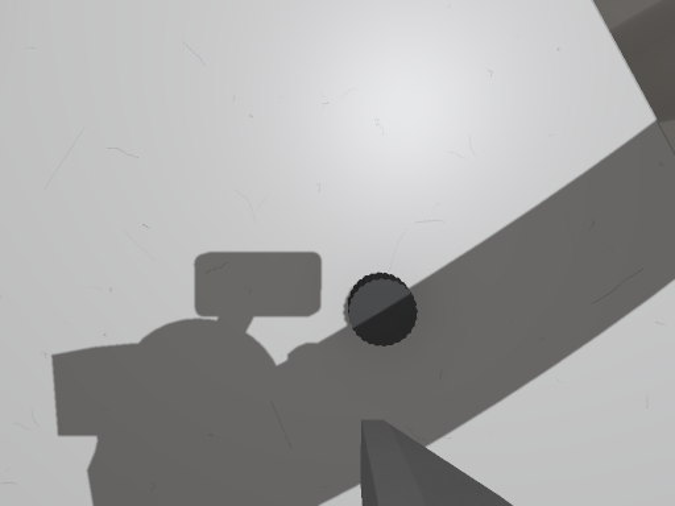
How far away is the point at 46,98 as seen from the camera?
0.269 meters

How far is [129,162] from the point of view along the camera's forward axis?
0.896ft

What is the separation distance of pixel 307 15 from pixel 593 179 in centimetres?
16.7

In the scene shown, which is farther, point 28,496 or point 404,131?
point 28,496

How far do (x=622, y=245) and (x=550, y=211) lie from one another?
42 mm

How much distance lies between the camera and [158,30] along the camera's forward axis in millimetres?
265

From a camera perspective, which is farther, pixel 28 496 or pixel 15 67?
pixel 28 496

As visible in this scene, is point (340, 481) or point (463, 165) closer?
point (463, 165)

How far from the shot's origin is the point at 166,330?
0.284 meters

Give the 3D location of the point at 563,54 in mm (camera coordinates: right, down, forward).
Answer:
(112, -99, 264)

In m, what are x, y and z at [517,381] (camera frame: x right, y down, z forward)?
(0.097, 0.069, 0.286)

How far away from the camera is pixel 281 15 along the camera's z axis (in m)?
0.263

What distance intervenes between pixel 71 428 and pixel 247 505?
105mm

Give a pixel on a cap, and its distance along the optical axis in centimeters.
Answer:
(381, 309), 26.1 centimeters

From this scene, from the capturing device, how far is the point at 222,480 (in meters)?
0.295

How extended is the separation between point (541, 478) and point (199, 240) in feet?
0.743

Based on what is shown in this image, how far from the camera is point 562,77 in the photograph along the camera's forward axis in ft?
0.871

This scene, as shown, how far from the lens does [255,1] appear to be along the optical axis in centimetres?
26.2
